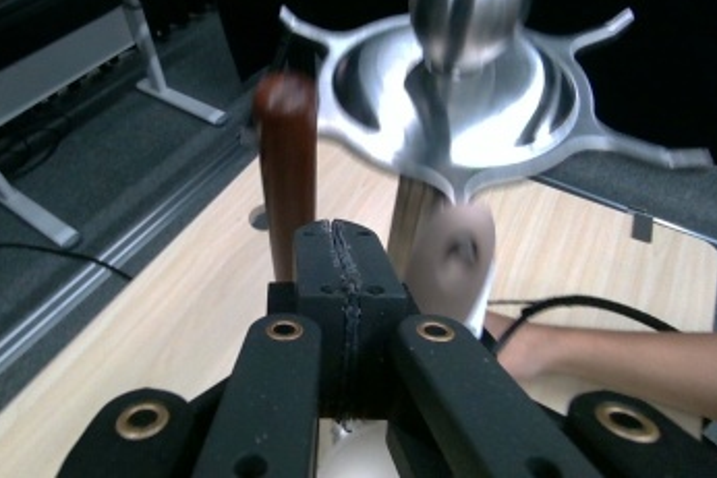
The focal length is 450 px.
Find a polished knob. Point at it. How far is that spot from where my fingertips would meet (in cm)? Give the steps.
Where the fingertips would meet: at (330, 259), depth ≈ 11.4 cm
Polished knob: at (467, 13), depth ≈ 11.3 cm
Ahead = object depth − fingertip depth = 11.3 − 11.4 = -0.1 cm
Right of the fingertips ≈ 3.4 cm
Down from the fingertips ≈ -6.2 cm
Total distance = √(ahead² + right² + down²) = √((-0.1)² + 3.4² + (-6.2)²) = 7.1 cm
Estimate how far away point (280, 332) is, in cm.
7.3
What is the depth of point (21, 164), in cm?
178.0
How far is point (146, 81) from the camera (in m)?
2.041
